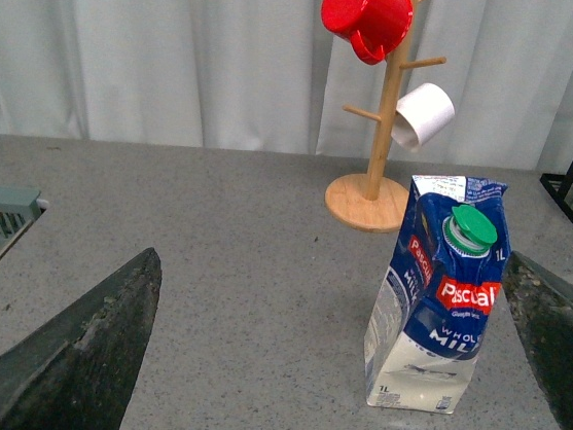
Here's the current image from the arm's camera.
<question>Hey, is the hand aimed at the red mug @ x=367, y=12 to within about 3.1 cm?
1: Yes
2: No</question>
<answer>2</answer>
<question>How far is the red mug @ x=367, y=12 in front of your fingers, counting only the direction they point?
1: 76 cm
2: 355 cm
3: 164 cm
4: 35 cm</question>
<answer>4</answer>
